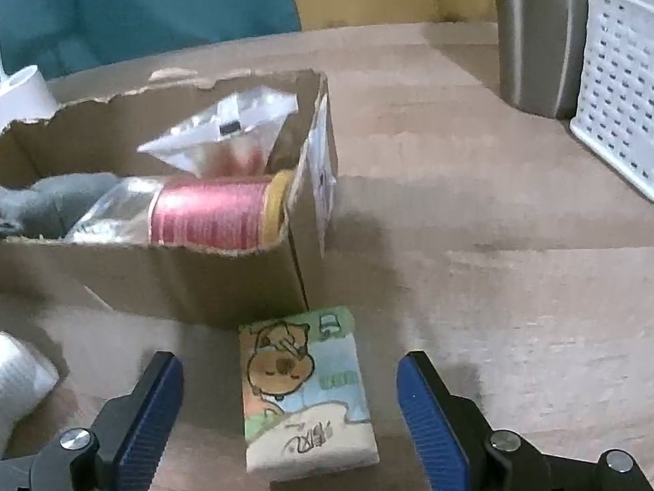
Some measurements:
Q1. Is the steel tumbler sitting left or right of the torn cardboard box at (188,272) in the photo?
A1. right

Q2. Find the rolled white sock in the image. Is the cartoon tissue pack to the right or left of it?
A2. right

Q3. Hey, can you tell me if the cartoon tissue pack is narrower than 11 centimetres? Answer yes or no.
A3. yes

Q4. In the image, does the cartoon tissue pack appear up or down from the steel tumbler?
A4. down

Q5. Considering only the image's vertical axis, to reach the torn cardboard box at (188,272), which way does the rolled white sock need to move?
A5. up

